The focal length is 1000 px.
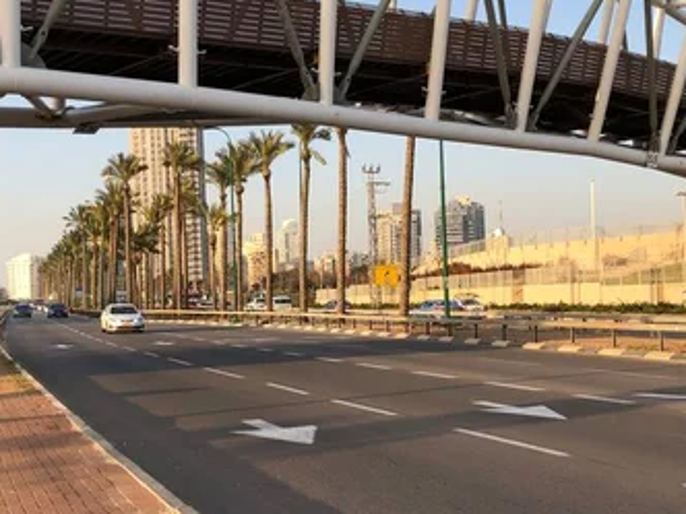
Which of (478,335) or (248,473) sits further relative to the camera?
(478,335)

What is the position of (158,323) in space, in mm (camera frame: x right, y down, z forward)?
(-13418, 4853, 73317)

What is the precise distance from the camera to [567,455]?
10.9m

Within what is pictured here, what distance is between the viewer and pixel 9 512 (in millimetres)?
8617

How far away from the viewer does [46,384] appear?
2231 cm

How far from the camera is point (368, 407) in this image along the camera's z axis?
16157 mm

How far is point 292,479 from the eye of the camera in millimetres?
10162

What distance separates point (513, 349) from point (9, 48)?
1791 centimetres

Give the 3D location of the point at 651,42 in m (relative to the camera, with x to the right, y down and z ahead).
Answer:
(9.68, -6.72, 31.09)

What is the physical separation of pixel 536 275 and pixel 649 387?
60010mm

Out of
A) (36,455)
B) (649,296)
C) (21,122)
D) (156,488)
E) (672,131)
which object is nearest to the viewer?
(156,488)

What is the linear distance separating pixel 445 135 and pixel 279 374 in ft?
25.3

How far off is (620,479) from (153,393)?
12.4 meters

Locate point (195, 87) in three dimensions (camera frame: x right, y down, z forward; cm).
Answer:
(-313, -360, 2165)

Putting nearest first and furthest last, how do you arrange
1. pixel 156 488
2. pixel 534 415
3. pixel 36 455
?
pixel 156 488 < pixel 36 455 < pixel 534 415

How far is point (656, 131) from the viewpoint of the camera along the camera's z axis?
1274 inches

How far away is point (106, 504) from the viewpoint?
28.7 ft

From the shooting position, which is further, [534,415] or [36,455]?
[534,415]

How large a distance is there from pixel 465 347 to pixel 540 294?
44.8 meters

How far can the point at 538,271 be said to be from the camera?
77559 millimetres

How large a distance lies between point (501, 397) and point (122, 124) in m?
13.6

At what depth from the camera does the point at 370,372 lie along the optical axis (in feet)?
75.4

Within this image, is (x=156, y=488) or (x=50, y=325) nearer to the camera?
(x=156, y=488)
